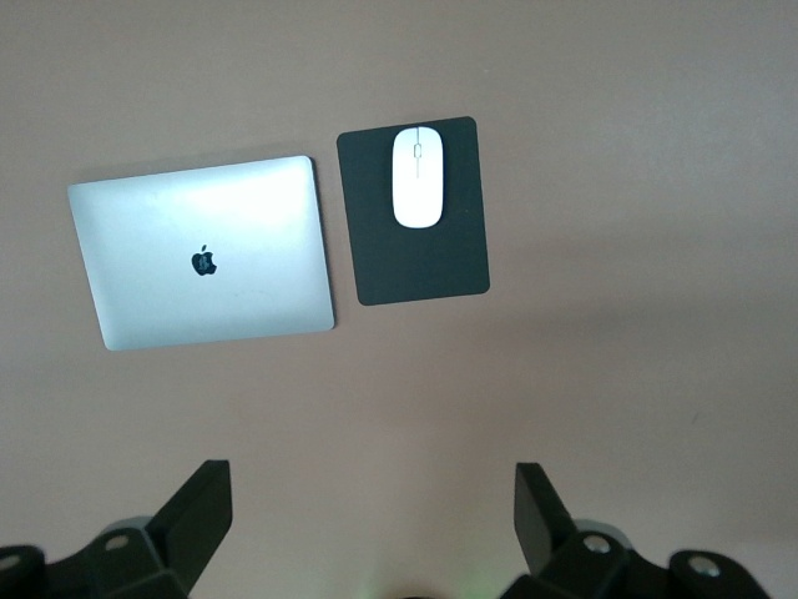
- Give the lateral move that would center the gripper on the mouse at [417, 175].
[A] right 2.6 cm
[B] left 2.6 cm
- A
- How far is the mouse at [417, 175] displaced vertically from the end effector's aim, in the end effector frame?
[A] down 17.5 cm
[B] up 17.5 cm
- B
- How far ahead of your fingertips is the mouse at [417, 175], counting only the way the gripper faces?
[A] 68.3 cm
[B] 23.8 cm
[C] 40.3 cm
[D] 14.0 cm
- C
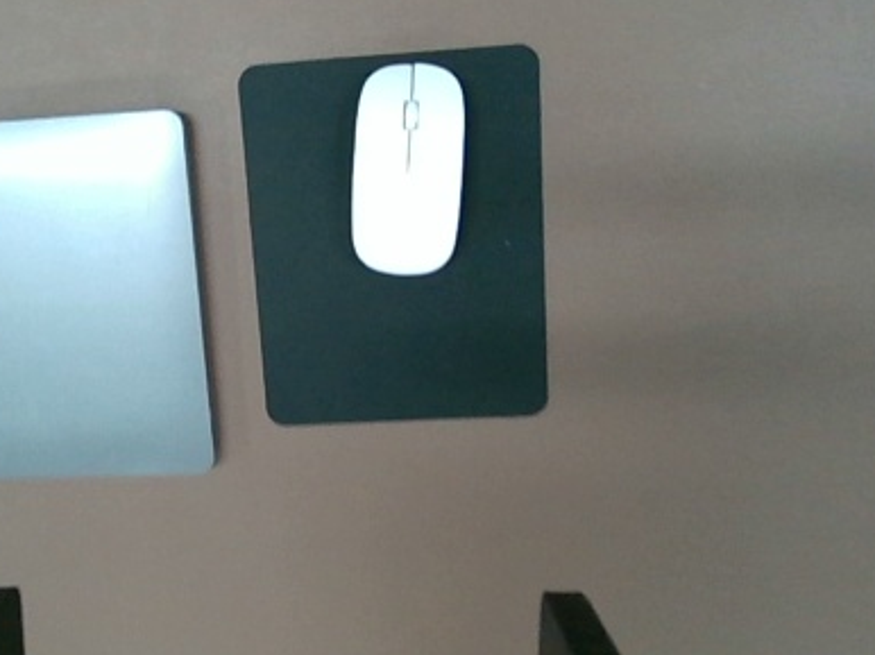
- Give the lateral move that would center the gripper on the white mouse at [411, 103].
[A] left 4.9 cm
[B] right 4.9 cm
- B
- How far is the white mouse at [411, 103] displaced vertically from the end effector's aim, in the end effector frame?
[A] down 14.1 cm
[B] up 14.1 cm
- B
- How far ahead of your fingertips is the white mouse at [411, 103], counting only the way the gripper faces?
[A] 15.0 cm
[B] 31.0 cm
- B
